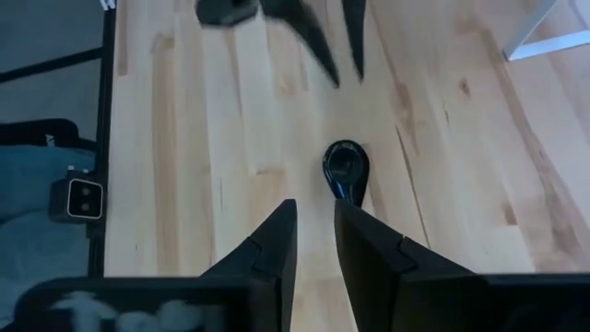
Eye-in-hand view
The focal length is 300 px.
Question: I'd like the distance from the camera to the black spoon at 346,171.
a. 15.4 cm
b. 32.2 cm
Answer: b. 32.2 cm

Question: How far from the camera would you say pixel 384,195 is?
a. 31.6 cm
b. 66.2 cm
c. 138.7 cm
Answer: a. 31.6 cm

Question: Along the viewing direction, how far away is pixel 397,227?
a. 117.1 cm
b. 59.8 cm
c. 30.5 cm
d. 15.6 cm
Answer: c. 30.5 cm

